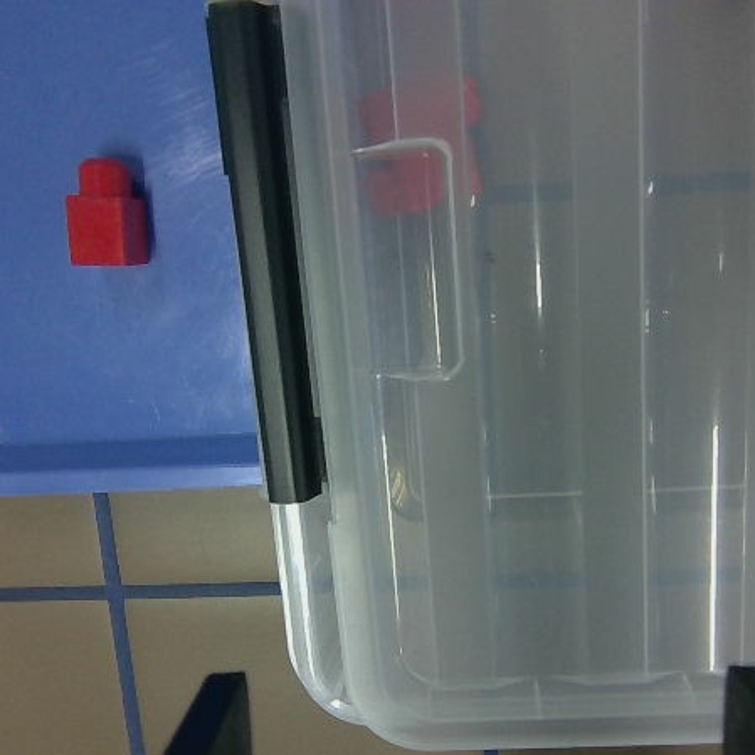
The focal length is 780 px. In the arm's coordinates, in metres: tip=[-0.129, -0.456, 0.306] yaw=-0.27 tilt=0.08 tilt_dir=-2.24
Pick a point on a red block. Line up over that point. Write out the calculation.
Red block: pixel (106, 212)
Where the gripper would land: (462, 404)
Offset right in the image ≈ -0.190 m
Offset up in the image ≈ 0.114 m
Image right, in the arm's axes = (cos(yaw), sin(yaw)) = (cos(-0.27), sin(-0.27)) = (0.964, -0.267)
Image up, in the arm's axes = (-sin(yaw), cos(yaw)) = (0.267, 0.964)
Move = offset right × image right + offset up × image up = -0.190 × (0.964, -0.267) + 0.114 × (0.267, 0.964) = (-0.153, 0.161) m
Goal = tip + move = (-0.129, -0.456) + (-0.153, 0.161) = (-0.282, -0.295) m
Length of the move = √((-0.153)² + 0.161²) = 0.222 m
Lined up before moving (within 0.02 m)? 0.222 ≥ 0.02, so no
